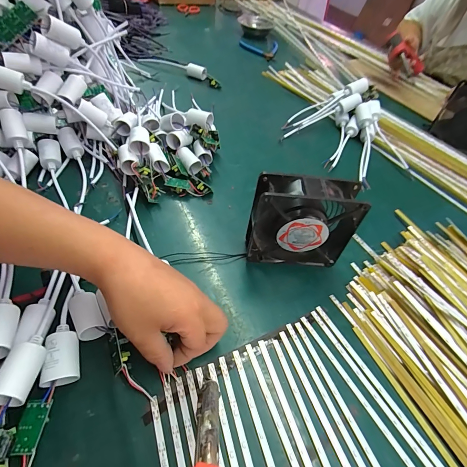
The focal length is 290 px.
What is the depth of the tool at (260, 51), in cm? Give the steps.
Opposite edges: (239, 44), (278, 47)
Real size parallel to the image plane ≈ 12.1 cm
Apparent size = √((278 − 239)² + (47 − 44)²) = 39 px
Distance = focal length × real size / apparent size = 290 × 12.1 / 39 = 90.0 cm
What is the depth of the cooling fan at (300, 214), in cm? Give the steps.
Opposite edges: (251, 208), (370, 208)
Real size parallel to the image plane ≈ 14.5 cm
Apparent size = 370 − 251 = 119 px
Distance = focal length × real size / apparent size = 290 × 14.5 / 119 = 35.3 cm
